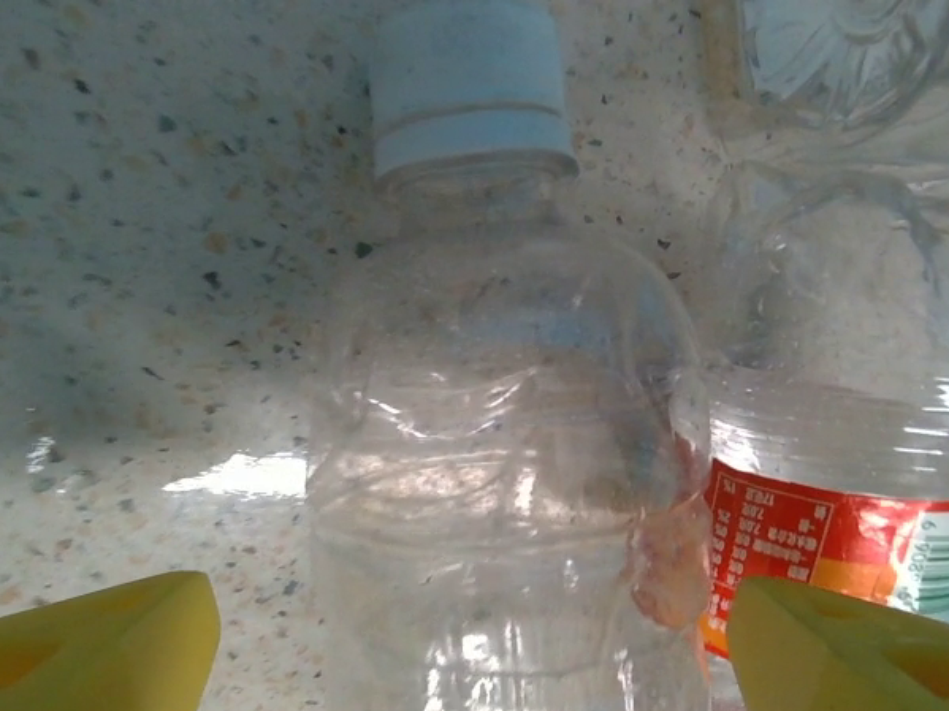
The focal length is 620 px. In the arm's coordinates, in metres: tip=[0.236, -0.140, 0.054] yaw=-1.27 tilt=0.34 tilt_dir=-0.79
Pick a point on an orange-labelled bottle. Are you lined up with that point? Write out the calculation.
Orange-labelled bottle: at (819, 531)
Spot straight below the gripper: (418, 492)
Gap right in the image ≈ 0.054 m
Gap up in the image ≈ 0.009 m (measured parallel to the ground, though from here the point appears below the landing spot)
Image right, in the arm's axes = (cos(yaw), sin(yaw)) = (cos(-1.27), sin(-1.27)) = (0.296, -0.955)
Image up, in the arm's axes = (-sin(yaw), cos(yaw)) = (0.955, 0.296)
Move = gap right * image right + gap up * image up = 0.054 * (0.296, -0.955) + 0.009 * (0.955, 0.296) = (0.025, -0.049) m
Target = tip + move = (0.236, -0.140) + (0.025, -0.049) = (0.261, -0.189) m
Length of the move = sqrt(0.025^2 + (-0.049)^2) = 0.055 m
Lined up (within 0.02 m)? 0.055 >= 0.02, so no
